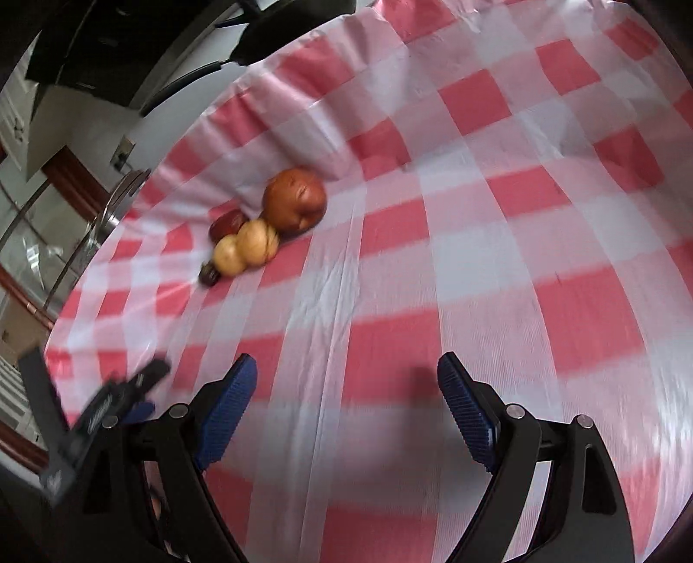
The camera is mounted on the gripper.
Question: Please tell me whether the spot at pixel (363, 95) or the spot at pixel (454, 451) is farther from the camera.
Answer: The spot at pixel (363, 95), I'd say.

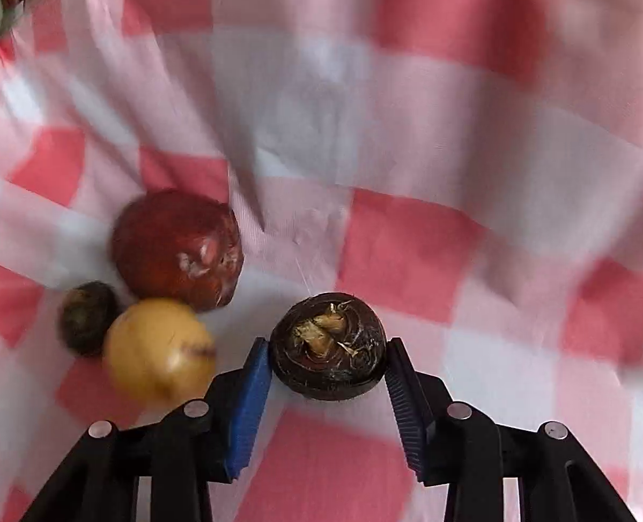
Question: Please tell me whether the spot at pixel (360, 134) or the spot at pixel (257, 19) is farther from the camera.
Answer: The spot at pixel (360, 134), I'd say.

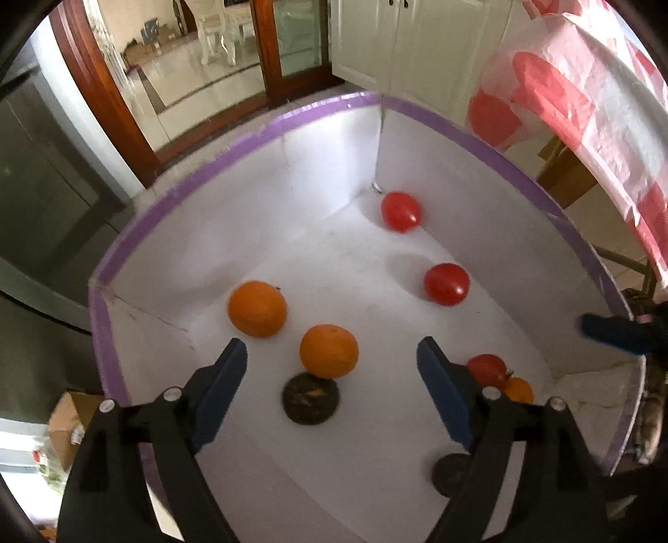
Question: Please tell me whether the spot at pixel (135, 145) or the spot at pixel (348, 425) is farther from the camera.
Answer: The spot at pixel (135, 145), I'd say.

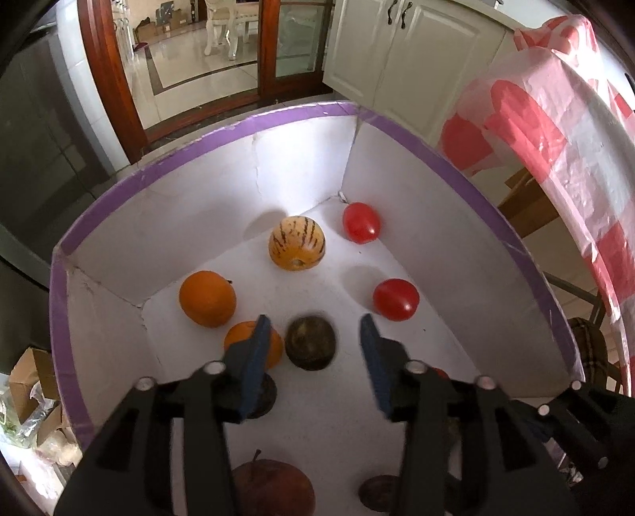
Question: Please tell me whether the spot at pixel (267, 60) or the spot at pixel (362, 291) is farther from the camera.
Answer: The spot at pixel (267, 60), I'd say.

